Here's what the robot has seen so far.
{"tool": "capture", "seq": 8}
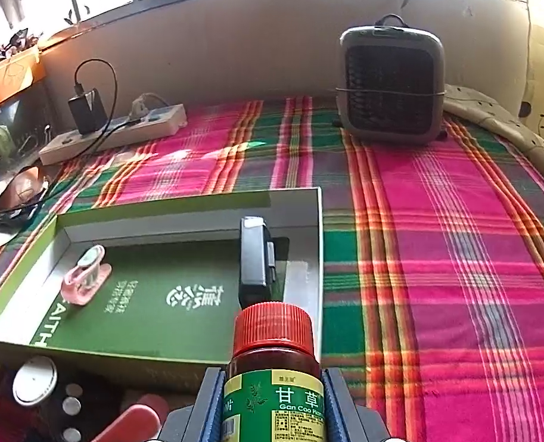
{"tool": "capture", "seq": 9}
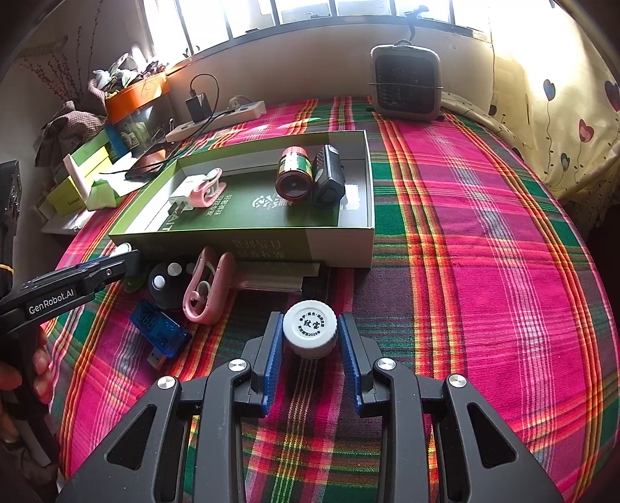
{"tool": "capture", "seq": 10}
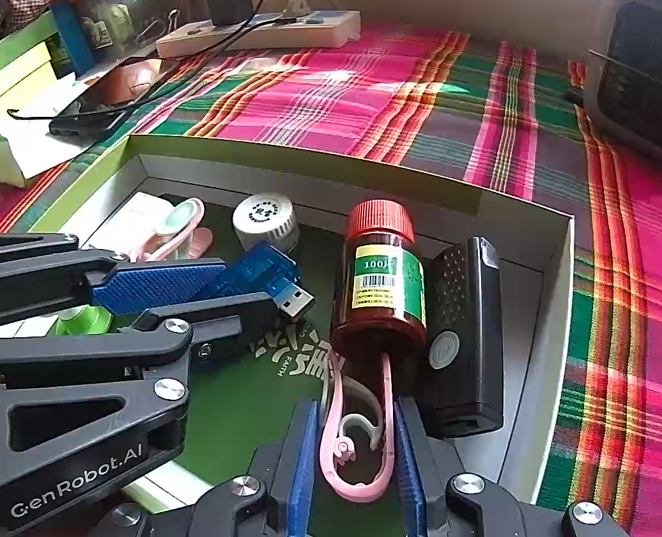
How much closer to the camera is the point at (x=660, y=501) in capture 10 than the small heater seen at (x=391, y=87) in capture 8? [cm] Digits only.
27.6
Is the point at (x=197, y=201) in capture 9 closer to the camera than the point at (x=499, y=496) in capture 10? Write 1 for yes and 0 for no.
0
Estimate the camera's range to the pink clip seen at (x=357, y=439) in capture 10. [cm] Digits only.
11.1
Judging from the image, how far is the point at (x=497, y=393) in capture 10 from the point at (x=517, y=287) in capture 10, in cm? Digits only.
6.4
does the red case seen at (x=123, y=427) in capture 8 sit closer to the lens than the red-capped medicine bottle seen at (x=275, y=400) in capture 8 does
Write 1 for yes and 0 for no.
0
